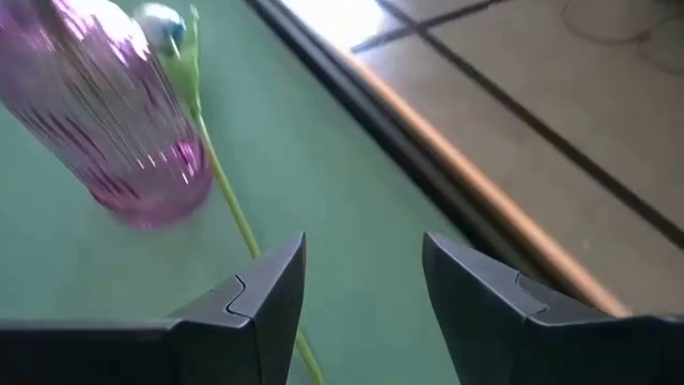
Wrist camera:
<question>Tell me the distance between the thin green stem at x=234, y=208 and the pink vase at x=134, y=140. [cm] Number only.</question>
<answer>6.8</answer>
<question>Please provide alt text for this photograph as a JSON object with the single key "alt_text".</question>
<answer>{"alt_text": "A robot gripper above a green surface on which a ribbed pink-purple glass vessel and a long green stem can be seen, with a tiled floor beyond the edge."}</answer>
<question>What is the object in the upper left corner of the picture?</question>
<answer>It is a translucent, ribbed vessel with a pink-purple tint.</answer>
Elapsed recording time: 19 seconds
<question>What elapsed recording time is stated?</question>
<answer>19 seconds</answer>
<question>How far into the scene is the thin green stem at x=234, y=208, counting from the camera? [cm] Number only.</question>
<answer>20.5</answer>
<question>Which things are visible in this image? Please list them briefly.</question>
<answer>Gripper jaws, pink-purple vessel, green stem, green tabletop, tiled floor, thin cable</answer>
